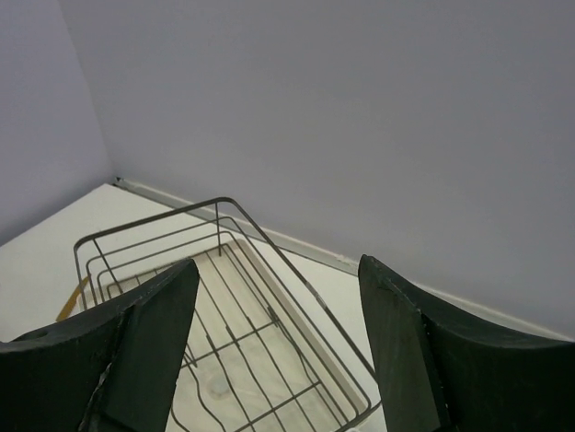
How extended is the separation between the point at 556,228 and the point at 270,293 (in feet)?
1.419

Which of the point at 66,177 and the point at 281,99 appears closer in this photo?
the point at 281,99

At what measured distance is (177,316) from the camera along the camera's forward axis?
0.122 m

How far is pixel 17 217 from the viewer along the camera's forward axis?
74.5cm

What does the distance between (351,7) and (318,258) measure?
1.428ft

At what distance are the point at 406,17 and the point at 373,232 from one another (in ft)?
1.136

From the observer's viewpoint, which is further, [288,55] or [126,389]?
[288,55]

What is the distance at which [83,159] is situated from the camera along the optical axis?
2.753 ft

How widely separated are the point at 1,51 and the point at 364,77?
62.6 centimetres

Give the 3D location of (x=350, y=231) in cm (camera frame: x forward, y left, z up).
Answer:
(68.0, -11.7, -2.9)

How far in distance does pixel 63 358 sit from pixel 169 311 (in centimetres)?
5.3

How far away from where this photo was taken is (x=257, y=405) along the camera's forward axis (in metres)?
0.462

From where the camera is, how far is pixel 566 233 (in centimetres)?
49.9

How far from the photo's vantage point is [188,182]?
2.690 ft

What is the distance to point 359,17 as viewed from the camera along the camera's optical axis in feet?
1.551

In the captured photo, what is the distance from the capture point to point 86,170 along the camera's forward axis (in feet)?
2.808

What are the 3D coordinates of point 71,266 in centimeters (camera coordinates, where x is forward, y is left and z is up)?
(66.7, 39.9, -9.3)

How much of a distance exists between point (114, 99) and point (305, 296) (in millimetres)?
580

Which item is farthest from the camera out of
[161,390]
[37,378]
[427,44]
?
[427,44]

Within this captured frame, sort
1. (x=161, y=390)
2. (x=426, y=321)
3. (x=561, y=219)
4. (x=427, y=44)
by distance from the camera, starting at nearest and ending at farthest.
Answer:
(x=426, y=321) < (x=161, y=390) < (x=427, y=44) < (x=561, y=219)

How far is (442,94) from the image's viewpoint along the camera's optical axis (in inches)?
18.75

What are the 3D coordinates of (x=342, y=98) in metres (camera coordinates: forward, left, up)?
(0.544, -0.083, 0.176)

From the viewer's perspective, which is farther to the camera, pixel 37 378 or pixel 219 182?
pixel 219 182
